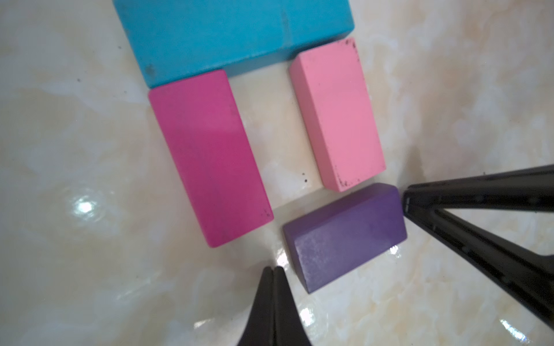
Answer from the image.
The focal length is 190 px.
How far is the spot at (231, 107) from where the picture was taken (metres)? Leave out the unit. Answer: 0.075
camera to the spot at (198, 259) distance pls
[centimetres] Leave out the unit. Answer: 9.0
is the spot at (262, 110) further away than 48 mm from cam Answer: yes
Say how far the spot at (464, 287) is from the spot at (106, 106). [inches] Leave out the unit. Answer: 9.3
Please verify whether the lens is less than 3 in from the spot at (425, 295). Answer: no
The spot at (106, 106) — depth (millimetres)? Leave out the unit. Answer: 77
